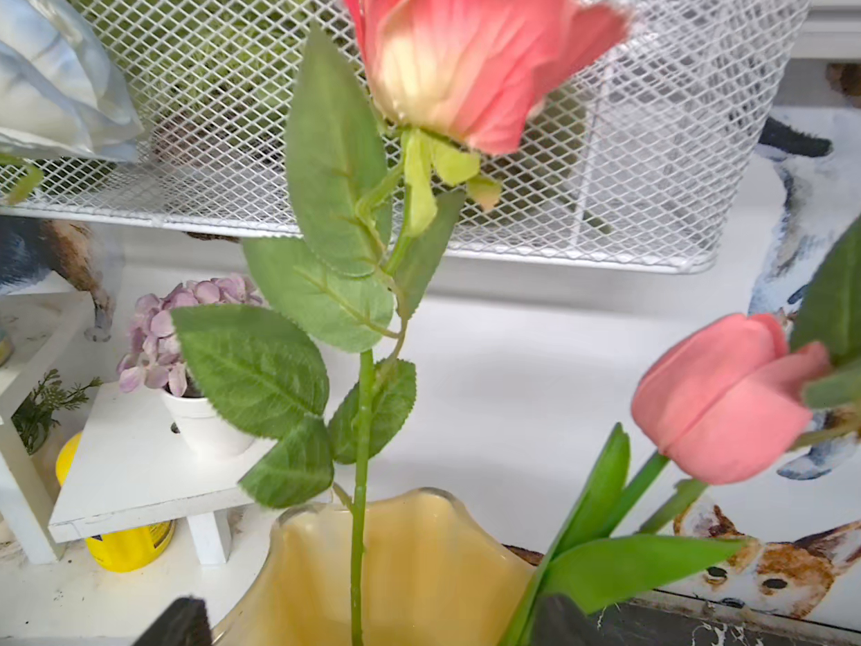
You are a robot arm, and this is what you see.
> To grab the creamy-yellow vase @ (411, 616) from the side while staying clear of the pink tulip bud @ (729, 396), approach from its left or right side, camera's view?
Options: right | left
left
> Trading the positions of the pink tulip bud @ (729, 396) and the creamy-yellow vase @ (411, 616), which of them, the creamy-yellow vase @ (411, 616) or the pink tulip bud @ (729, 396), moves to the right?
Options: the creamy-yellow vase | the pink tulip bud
the creamy-yellow vase
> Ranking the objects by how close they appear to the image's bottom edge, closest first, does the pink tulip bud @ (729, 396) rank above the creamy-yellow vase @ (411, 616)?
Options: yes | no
no
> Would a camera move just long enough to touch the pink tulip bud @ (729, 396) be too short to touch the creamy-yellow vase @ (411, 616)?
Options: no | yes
yes
